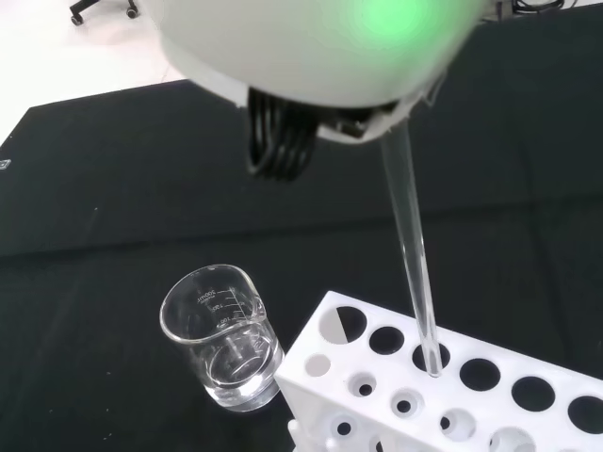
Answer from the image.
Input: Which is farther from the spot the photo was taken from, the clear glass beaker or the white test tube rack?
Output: The clear glass beaker.
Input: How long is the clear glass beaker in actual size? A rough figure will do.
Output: 114 millimetres.
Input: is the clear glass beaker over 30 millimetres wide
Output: Yep.
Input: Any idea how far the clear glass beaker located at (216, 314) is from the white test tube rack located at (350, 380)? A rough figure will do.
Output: 147 millimetres.
